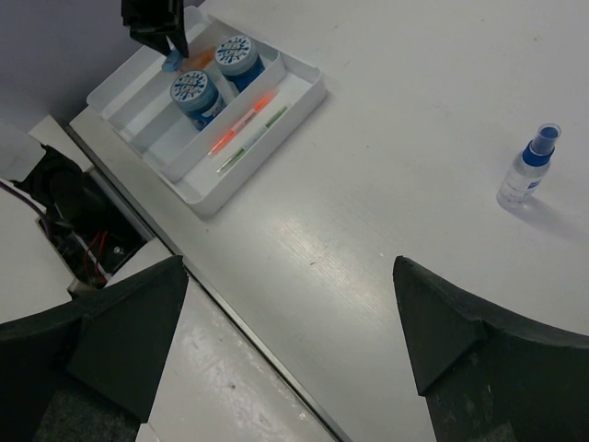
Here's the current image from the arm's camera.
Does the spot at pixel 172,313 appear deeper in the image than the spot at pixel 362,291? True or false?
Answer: False.
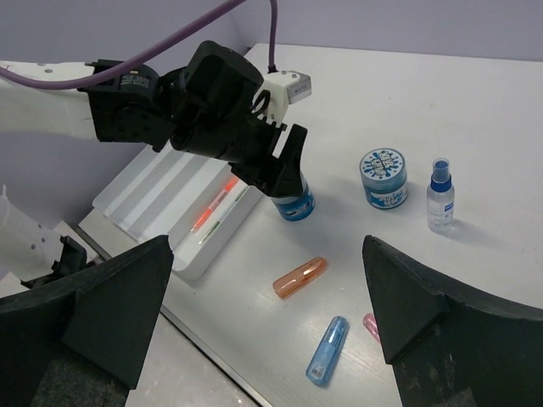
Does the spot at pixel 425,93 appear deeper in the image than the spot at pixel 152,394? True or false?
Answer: True.
